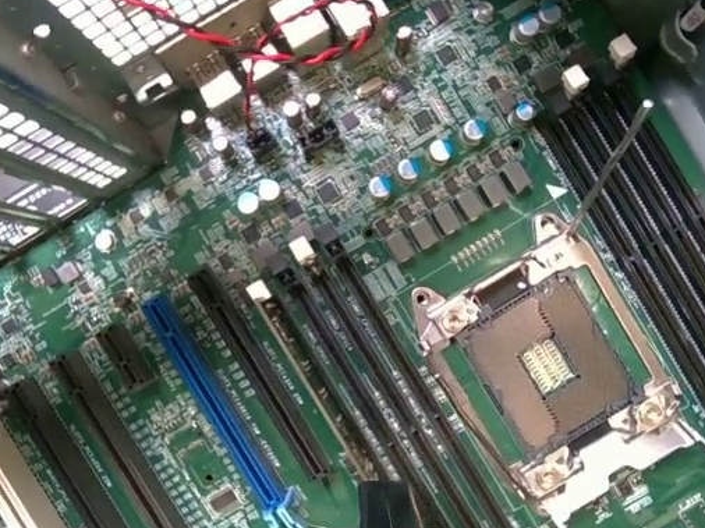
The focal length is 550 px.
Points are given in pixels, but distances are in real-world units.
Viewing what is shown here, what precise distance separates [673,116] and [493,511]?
0.169 m

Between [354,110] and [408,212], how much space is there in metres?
0.045

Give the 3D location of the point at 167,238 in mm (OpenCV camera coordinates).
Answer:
(-72, -10, 213)

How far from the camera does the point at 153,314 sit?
0.660ft

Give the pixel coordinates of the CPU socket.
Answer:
[548, 376]

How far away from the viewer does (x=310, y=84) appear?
0.709 feet

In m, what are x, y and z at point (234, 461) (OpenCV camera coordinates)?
(-0.046, 0.078, 0.210)

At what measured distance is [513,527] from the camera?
0.209m

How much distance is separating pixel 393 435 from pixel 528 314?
70 mm

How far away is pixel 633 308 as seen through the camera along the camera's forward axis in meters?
0.215

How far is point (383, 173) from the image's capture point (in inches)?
8.47

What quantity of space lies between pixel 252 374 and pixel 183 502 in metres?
0.060

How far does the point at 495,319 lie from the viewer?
212mm

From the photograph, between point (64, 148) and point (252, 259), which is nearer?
point (64, 148)

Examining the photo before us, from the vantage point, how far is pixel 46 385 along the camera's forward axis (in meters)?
0.209

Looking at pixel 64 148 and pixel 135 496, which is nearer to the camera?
pixel 64 148

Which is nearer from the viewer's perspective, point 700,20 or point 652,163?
point 700,20

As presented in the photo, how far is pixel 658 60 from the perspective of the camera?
0.209 m
